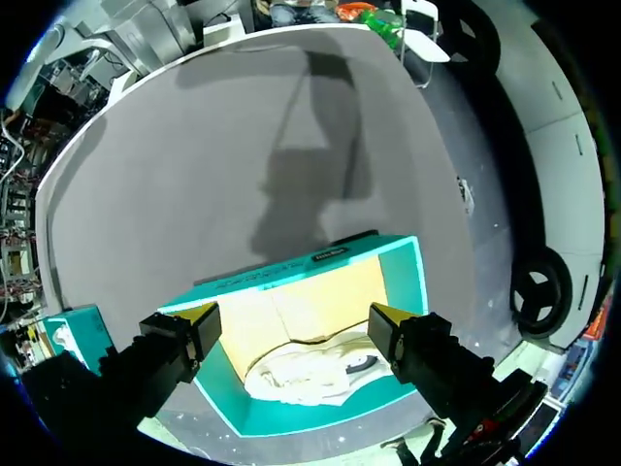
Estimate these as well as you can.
Operator: depth of pixel column 366, row 350
I need it in cm.
Robot: Approximately 28.6 cm
Operator: Compute the depth of pixel column 296, row 95 in camera coordinates. I need it in cm.
Robot: Approximately 37.9 cm
Operator: What is the distance between the camera and pixel column 340, row 395 (cm)?
Robot: Approximately 26.4 cm
